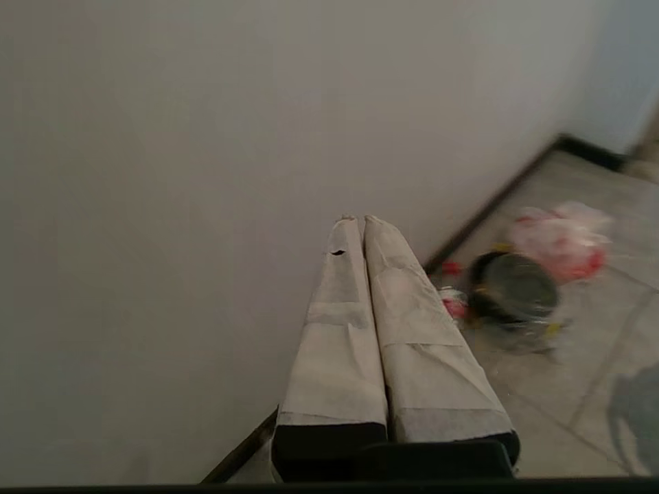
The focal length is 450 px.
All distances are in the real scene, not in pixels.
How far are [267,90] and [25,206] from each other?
0.724ft

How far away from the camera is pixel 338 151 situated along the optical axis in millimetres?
527

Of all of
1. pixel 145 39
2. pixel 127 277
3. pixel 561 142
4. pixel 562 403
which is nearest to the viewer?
pixel 145 39

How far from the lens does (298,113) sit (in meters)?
0.449

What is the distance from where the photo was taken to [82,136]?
298 millimetres

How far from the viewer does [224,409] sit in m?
0.604

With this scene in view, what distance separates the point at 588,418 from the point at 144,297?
743 mm

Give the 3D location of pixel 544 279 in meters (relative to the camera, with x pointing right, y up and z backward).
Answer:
(0.428, -0.066, -0.906)

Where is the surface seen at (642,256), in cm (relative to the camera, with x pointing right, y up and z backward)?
(70.1, -2.1, -101.6)

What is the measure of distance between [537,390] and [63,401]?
0.744m

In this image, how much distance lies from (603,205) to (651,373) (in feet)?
1.576

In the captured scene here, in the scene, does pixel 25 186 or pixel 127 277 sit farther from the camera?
pixel 127 277

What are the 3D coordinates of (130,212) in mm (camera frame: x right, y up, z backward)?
(-159, 27, -354)

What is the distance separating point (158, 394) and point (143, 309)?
120 millimetres

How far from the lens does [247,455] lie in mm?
711

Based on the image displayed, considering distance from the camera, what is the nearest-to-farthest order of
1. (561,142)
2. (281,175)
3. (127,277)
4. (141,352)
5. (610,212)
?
(127,277) < (141,352) < (281,175) < (610,212) < (561,142)

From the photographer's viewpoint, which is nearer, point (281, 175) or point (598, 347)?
point (281, 175)

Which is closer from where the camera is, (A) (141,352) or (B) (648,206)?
(A) (141,352)

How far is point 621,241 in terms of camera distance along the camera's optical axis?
105.0cm

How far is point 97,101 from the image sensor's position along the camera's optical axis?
0.983ft

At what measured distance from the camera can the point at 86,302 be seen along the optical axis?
1.130 ft

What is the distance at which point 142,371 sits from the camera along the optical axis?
0.433 meters

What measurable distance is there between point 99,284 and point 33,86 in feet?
0.505
